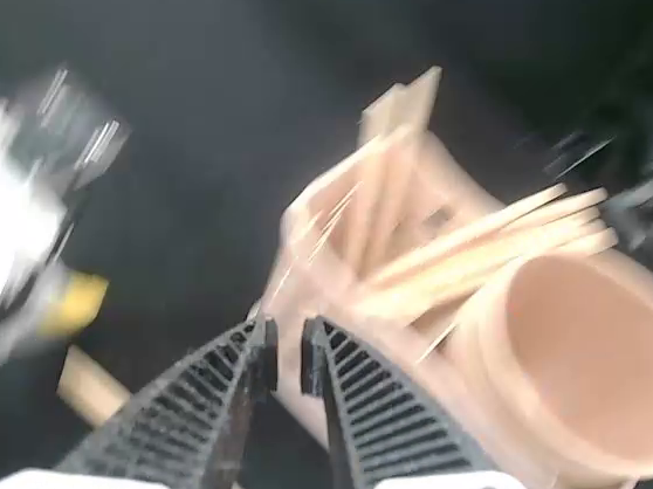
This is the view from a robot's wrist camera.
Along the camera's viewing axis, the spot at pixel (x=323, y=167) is 38.1 cm out.
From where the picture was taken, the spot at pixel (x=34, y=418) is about 27.0 cm away.
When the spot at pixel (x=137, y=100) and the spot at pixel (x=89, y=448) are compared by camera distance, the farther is the spot at pixel (x=137, y=100).
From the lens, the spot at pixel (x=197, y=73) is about 39.3 cm away.
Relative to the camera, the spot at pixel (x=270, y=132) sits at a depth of 38.4 cm.
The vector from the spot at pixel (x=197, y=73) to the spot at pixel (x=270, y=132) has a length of 7.3 cm.
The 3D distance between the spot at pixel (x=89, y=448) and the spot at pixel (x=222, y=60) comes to 36.7 cm.
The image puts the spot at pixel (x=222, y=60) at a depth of 40.5 cm.
